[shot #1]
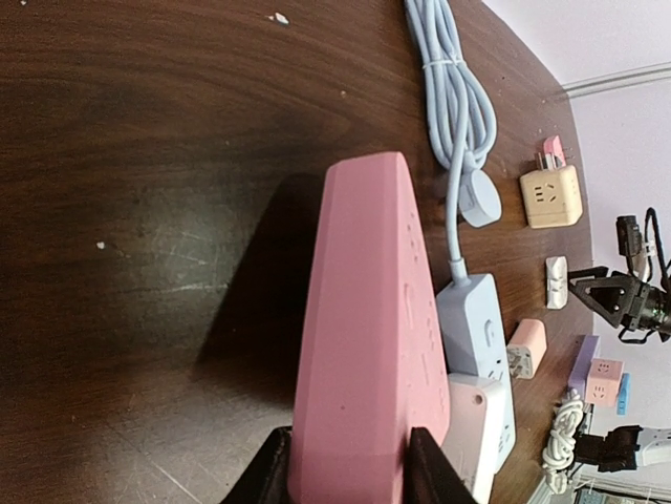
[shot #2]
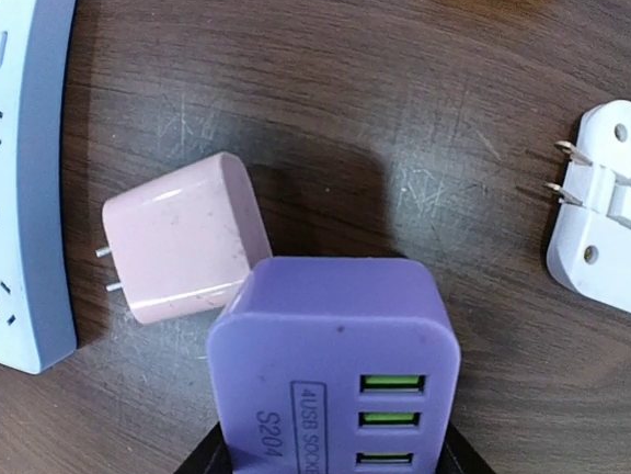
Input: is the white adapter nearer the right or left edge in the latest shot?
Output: right
